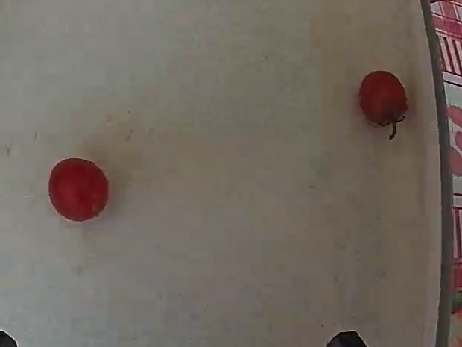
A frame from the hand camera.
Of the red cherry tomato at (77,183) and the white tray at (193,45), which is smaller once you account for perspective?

the red cherry tomato

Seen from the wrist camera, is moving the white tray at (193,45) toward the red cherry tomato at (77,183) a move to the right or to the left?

left

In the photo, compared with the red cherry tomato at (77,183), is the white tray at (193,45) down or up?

up

